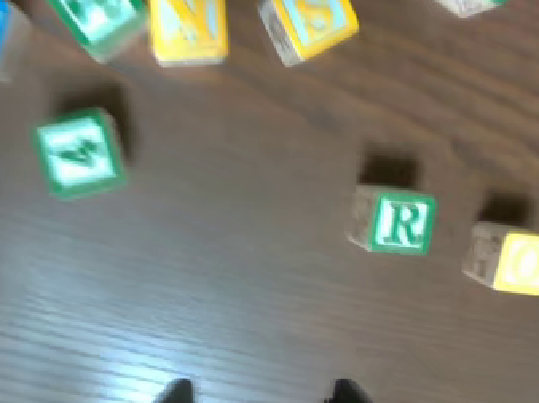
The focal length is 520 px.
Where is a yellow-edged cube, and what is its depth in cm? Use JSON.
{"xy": [514, 254], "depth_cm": 25.8}
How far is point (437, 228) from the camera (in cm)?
28.0
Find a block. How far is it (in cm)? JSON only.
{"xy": [308, 16], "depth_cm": 21.8}
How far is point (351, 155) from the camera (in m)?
0.264
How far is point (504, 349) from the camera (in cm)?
30.3
